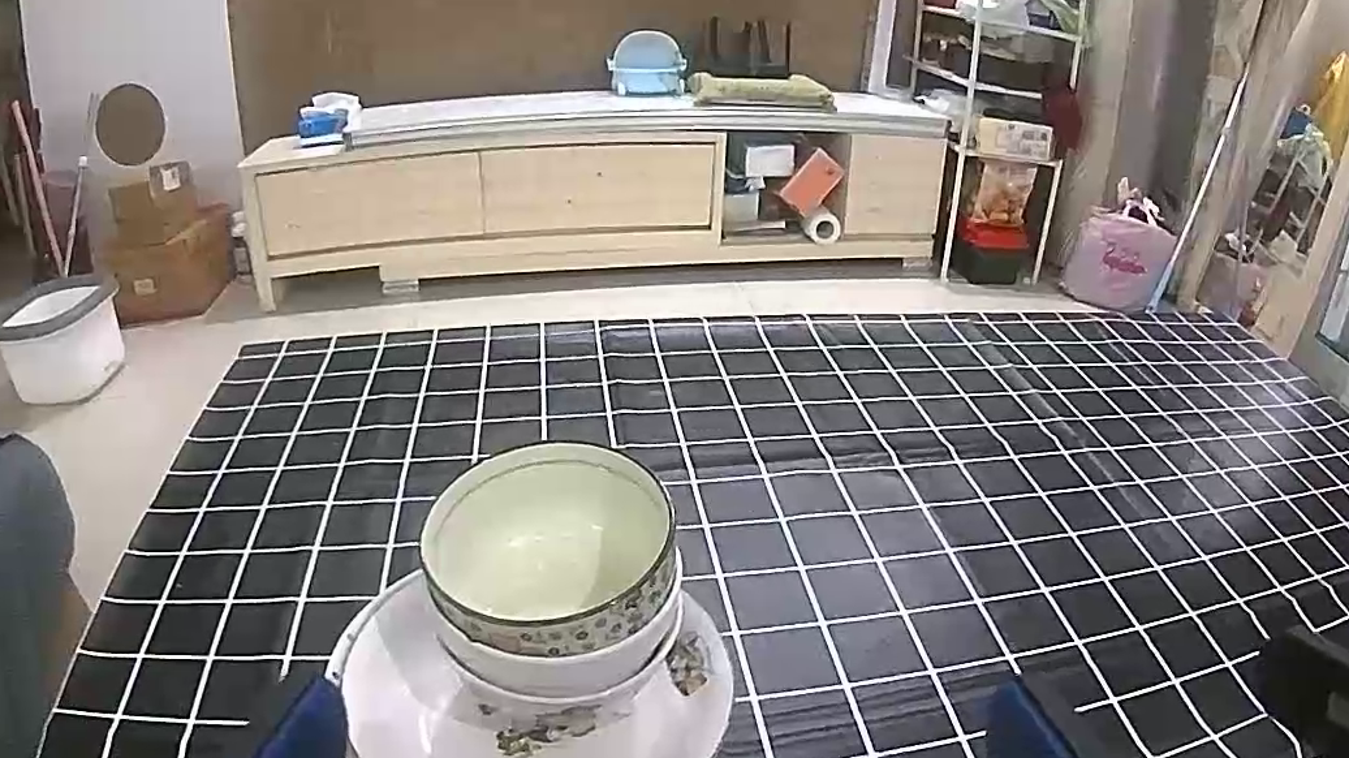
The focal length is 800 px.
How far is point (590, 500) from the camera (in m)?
0.328
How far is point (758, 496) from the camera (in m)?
0.545
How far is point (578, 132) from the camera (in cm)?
175.2
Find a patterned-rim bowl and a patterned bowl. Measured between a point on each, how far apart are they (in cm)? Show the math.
Patterned-rim bowl: pixel (479, 492), depth ≈ 32.5 cm
Patterned bowl: pixel (552, 546), depth ≈ 31.7 cm
Difference in the image plane ≈ 3.8 cm
Depth difference = 32.5 - 31.7 = 0.8 cm
Straight-line distance = √(difference in the image plane² + depth difference²) = √(3.8² + 0.8²) = 3.9 cm
